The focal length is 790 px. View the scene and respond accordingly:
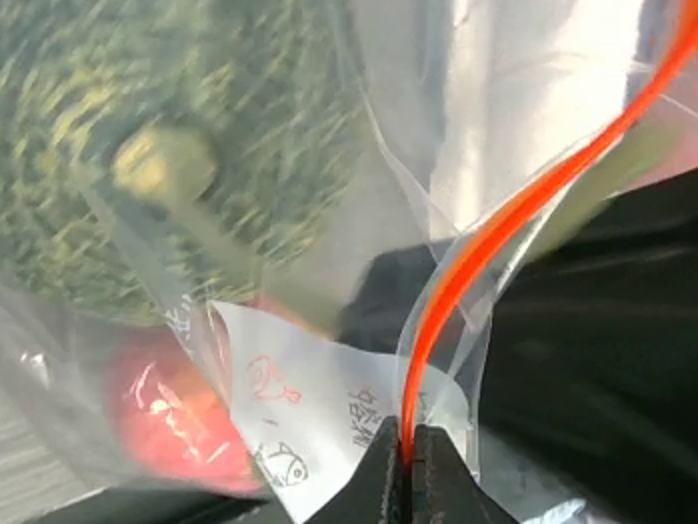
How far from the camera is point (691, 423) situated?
0.134 metres

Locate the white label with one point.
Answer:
(291, 415)

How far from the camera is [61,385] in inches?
12.15

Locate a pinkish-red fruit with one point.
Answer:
(171, 415)

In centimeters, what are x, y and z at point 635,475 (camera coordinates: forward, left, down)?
(14.4, -5.5, 4.1)

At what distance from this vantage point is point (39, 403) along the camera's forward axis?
306mm

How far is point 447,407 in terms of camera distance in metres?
0.154

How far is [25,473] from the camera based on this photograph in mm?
310

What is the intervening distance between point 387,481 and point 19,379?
0.229 meters

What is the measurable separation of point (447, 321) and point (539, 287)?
0.019m

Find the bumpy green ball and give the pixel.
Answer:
(111, 75)

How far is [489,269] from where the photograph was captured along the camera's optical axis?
0.151 meters

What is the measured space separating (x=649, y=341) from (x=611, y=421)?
0.022m

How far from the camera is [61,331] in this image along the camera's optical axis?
0.298 metres

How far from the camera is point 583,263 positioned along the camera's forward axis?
0.467 ft

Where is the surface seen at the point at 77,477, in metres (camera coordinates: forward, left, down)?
(0.322, 0.109, 0.087)
